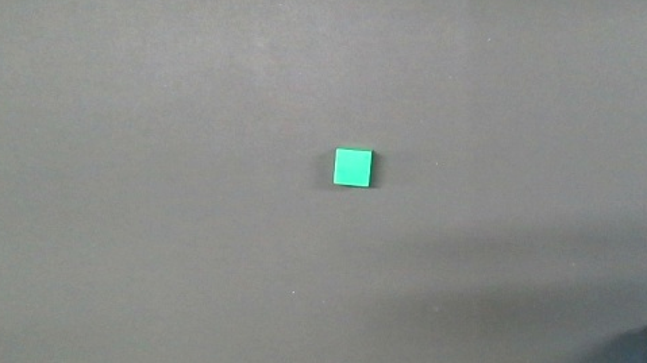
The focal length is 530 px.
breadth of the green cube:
0.036 meters
